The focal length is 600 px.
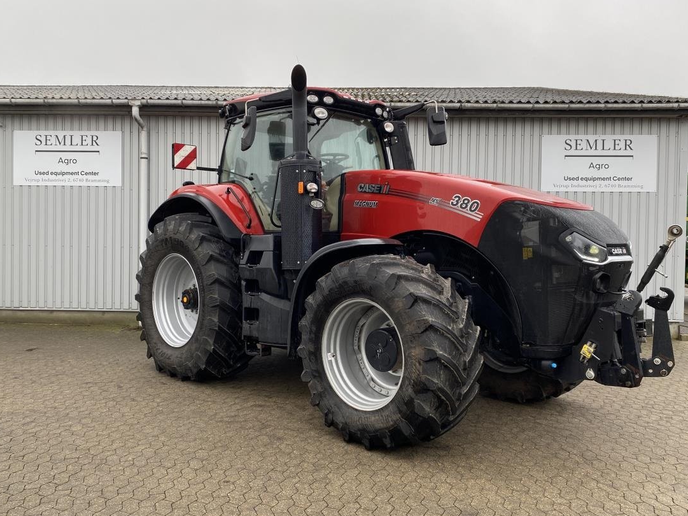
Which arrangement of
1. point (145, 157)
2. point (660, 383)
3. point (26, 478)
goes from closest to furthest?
1. point (26, 478)
2. point (660, 383)
3. point (145, 157)

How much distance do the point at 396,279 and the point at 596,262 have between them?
1180 millimetres

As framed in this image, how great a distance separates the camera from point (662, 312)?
368cm

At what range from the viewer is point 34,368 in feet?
18.9

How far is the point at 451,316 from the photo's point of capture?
3431mm

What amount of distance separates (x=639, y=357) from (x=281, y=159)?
294 centimetres

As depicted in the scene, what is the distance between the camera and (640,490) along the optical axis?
3.32m

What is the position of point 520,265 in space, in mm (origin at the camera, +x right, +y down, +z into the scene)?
(1062, 44, 3654)

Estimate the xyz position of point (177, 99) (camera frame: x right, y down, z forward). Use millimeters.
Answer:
(-2311, -2191, 8267)

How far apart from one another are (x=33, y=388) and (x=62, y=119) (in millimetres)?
4948

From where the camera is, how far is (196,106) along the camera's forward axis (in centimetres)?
841

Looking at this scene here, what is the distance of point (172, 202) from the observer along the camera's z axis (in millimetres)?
5861

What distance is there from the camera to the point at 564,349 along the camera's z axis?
3672 mm

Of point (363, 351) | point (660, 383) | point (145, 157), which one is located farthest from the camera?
point (145, 157)

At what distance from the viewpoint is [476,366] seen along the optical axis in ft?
11.4

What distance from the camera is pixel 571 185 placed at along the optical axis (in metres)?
8.64

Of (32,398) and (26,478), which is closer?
(26,478)

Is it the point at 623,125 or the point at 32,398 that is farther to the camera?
the point at 623,125

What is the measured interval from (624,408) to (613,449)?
113 centimetres

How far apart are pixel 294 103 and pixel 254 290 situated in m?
1.55

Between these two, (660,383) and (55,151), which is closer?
(660,383)

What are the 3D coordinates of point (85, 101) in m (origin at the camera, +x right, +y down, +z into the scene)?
(-3.59, -2.17, 8.25)

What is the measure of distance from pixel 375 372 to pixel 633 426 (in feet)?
6.73
